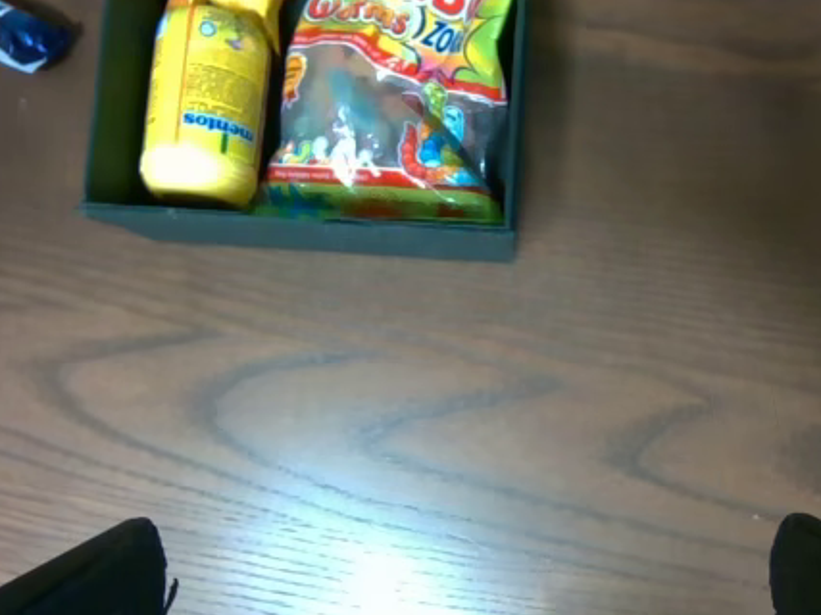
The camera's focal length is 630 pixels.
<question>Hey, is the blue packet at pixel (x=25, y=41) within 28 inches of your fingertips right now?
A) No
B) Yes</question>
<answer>B)</answer>
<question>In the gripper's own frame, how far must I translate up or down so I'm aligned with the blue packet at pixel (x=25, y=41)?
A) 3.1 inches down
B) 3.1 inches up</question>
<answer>B)</answer>
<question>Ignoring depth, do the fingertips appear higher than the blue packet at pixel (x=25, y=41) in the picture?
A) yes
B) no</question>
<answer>B)</answer>
